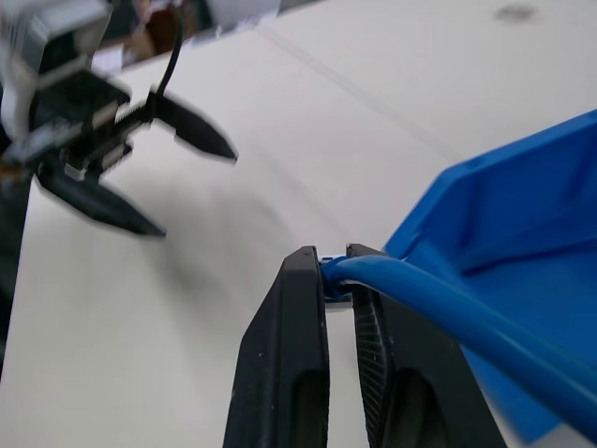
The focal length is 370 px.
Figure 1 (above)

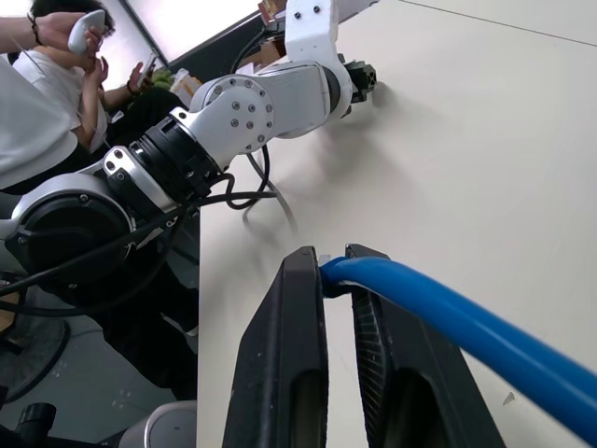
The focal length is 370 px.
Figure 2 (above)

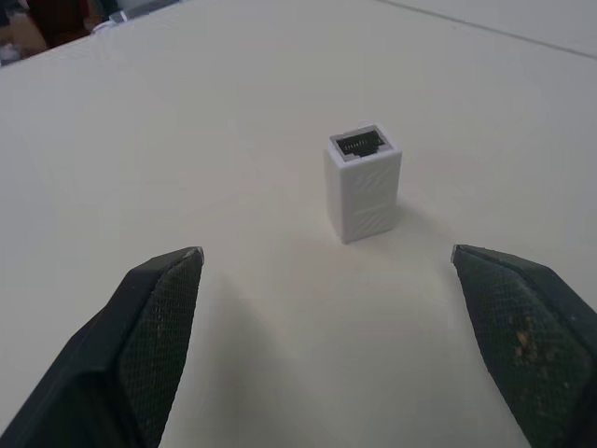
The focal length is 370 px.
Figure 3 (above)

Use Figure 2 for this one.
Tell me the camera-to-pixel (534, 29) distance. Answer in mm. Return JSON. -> {"answer_mm": 371}
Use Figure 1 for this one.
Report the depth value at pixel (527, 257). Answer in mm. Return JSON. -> {"answer_mm": 234}
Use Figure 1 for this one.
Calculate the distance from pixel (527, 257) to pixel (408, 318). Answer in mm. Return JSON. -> {"answer_mm": 210}
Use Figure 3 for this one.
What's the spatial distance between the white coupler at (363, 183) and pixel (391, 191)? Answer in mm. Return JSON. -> {"answer_mm": 12}
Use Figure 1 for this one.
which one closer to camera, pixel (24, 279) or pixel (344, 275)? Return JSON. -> {"answer": "pixel (344, 275)"}
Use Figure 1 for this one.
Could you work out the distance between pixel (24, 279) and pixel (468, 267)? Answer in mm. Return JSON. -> {"answer_mm": 369}
